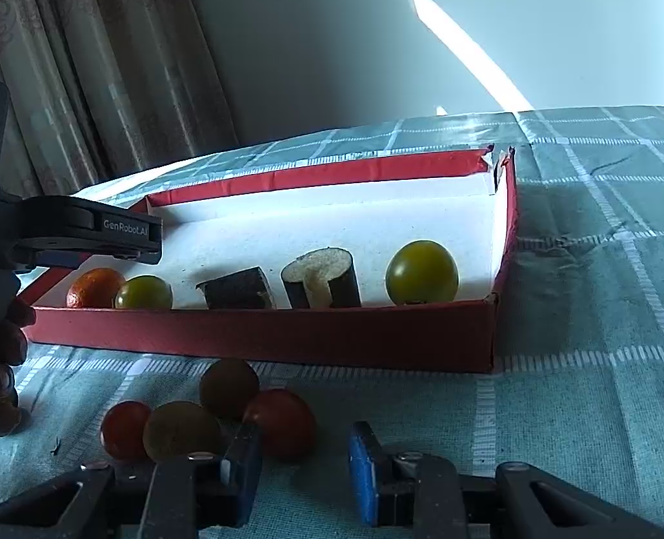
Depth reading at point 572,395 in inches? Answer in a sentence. The camera sees point 572,395 at a depth of 6.5 inches.
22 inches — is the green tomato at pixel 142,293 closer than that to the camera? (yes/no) yes
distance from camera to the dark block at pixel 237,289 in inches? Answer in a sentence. Looking through the camera, the dark block at pixel 237,289 is about 9.0 inches away.
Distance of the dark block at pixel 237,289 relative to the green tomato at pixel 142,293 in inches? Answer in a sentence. The dark block at pixel 237,289 lies at a distance from the green tomato at pixel 142,293 of about 2.8 inches.
